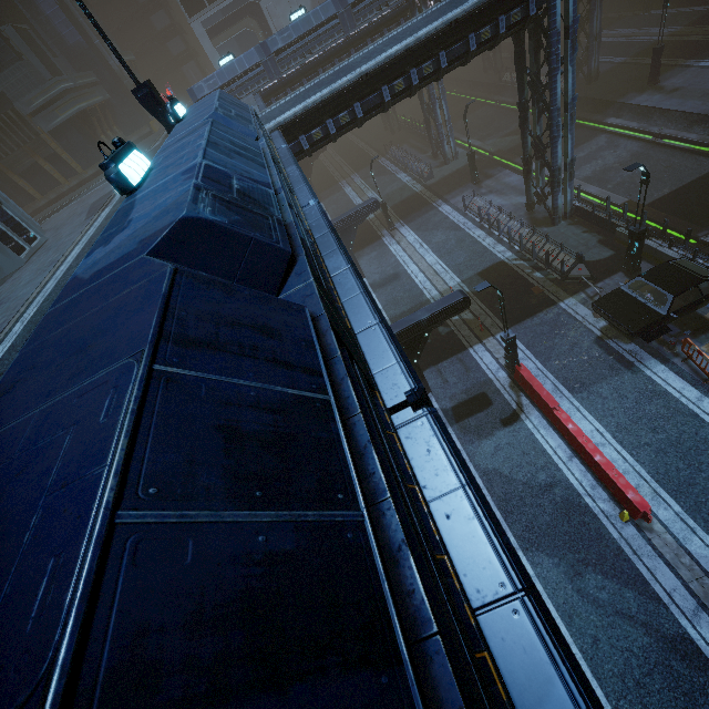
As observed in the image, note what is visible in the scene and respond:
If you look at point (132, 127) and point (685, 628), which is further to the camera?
point (132, 127)

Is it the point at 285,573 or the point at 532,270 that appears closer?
the point at 285,573

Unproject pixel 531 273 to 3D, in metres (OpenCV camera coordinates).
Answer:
(10.05, -4.63, 20.17)

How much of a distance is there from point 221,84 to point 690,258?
29.7 meters

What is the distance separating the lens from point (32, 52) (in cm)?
2842

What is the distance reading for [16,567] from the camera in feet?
3.35

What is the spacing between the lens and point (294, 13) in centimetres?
2448

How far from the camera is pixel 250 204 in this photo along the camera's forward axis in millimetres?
3818

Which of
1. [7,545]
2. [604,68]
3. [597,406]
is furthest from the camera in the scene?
[604,68]

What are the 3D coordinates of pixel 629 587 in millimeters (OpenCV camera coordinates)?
(8245, 6984, 10617)

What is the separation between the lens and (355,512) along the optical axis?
144 centimetres

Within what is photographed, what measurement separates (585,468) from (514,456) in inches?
94.3

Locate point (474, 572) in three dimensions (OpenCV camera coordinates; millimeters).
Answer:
(813, 1472, 2396)

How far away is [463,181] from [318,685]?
111ft

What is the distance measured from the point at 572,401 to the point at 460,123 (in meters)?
38.3

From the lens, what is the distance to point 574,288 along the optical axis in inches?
720

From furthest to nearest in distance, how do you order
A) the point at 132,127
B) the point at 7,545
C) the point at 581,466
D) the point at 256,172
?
the point at 132,127 → the point at 581,466 → the point at 256,172 → the point at 7,545

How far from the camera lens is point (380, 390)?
3713 millimetres

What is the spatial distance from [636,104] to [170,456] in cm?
3853

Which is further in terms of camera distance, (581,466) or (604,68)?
(604,68)

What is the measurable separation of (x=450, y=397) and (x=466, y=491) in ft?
49.2

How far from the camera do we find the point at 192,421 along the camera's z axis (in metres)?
1.40

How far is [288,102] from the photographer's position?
16.4 m
